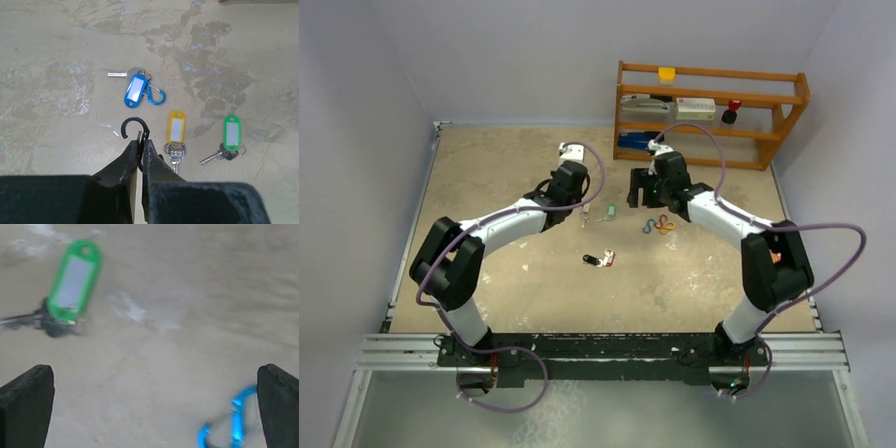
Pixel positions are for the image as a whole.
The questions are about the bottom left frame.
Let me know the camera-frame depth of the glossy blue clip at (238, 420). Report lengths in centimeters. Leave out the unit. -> 22.7
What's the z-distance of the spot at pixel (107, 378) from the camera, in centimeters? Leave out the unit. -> 24.9
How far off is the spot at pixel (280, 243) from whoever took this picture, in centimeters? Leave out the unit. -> 21.4
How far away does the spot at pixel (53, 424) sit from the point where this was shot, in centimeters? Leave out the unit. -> 26.3
